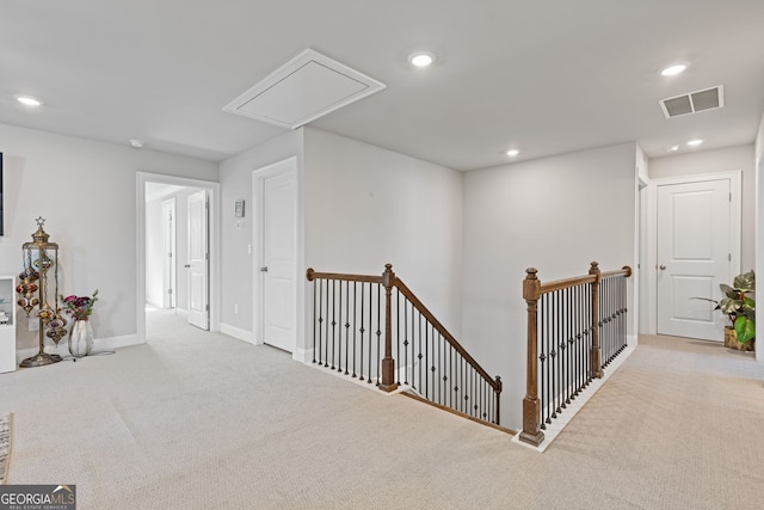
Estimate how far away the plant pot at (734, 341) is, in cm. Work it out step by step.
Edge pixels: (723, 335), (754, 344)
True size ≈ 35.9 cm
Size in pixels = sqrt((754 - 723)^2 + (344 - 335)^2) = 32 px
Focal length ≈ 370 px
Depth = focal length * true size / size in pixels = 370 * 35.9 / 32 = 415.1 cm
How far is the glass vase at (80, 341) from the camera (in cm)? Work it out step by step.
Edge pixels: (80, 319), (80, 357)
True size ≈ 39.7 cm
Size in pixels = 357 - 319 = 38 px
Depth = focal length * true size / size in pixels = 370 * 39.7 / 38 = 386.6 cm
